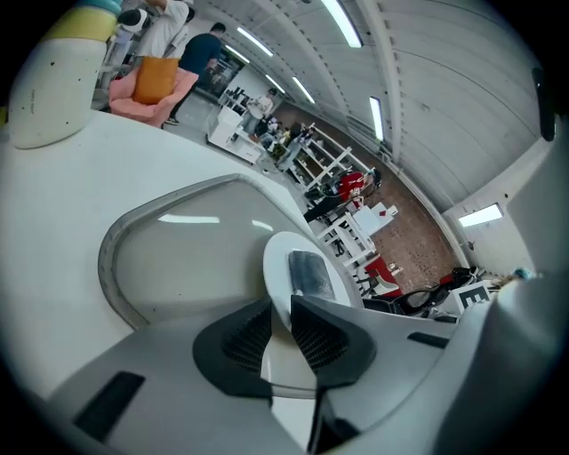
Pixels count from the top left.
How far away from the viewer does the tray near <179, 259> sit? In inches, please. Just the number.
3.4

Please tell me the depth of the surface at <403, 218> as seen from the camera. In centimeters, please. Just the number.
267.7

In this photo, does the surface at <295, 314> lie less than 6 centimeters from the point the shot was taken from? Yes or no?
No

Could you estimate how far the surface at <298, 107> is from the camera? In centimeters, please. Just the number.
397.9

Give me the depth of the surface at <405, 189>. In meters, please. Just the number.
2.709

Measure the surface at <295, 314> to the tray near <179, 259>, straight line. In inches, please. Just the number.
3.9

